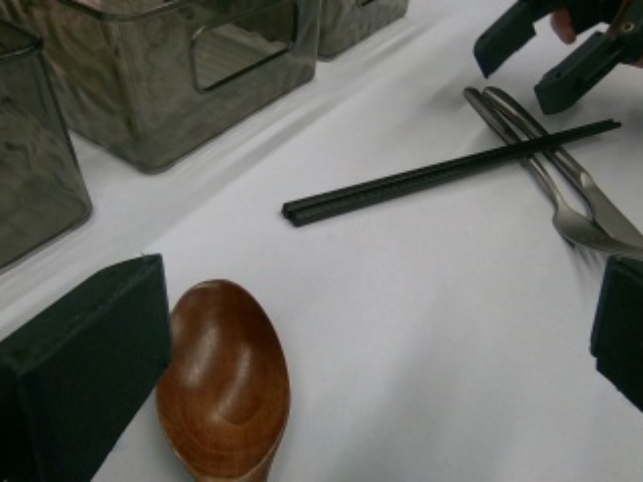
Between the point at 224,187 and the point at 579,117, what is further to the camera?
the point at 579,117

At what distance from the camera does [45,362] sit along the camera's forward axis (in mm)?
58

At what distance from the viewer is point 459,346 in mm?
175

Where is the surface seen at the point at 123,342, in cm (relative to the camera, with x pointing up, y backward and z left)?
(-1.7, -7.4, 3.3)

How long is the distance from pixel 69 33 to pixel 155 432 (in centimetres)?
16.4

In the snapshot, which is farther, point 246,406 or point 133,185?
point 133,185

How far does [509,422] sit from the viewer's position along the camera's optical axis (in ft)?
0.509

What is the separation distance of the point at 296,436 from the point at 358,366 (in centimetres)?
3.5

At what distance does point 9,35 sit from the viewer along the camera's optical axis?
0.521 ft

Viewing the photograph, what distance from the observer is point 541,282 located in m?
0.202

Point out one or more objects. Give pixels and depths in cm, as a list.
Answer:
- spoon (228, 388): 14.4 cm
- white table (418, 302): 18.8 cm
- fork (561, 201): 23.8 cm
- chopsticks (449, 169): 24.4 cm
- knife (607, 213): 23.2 cm

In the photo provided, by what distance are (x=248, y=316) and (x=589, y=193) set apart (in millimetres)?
206

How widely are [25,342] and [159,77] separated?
0.536 feet

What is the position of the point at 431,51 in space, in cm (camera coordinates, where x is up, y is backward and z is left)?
(16.0, -36.2, -9.2)

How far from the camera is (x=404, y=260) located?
0.667 feet

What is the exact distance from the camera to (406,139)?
0.270m

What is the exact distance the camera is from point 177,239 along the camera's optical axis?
0.199 meters

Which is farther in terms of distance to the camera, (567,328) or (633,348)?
(567,328)
